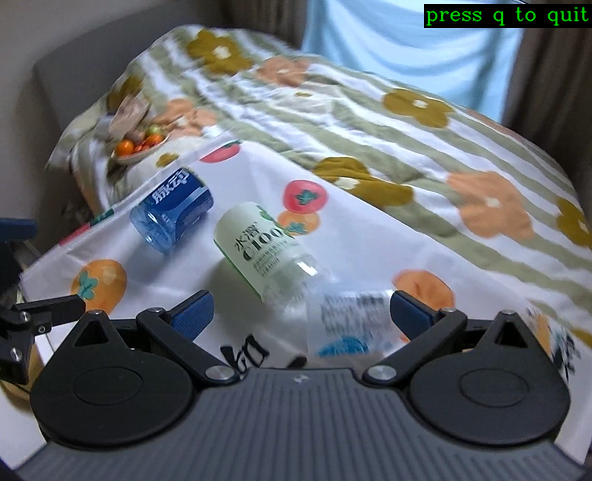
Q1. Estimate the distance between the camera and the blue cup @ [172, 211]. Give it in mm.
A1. 267 mm

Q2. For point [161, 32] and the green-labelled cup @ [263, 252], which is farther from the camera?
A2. point [161, 32]

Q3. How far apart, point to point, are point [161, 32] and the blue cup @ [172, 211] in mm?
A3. 1276 mm

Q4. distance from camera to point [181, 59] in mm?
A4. 922 mm

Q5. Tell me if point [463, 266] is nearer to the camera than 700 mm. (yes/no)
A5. yes

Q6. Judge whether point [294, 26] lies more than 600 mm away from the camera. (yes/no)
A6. yes

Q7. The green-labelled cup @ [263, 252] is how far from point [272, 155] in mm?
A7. 238 mm

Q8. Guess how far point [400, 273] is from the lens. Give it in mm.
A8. 280 mm

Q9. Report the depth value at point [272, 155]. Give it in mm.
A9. 422 mm

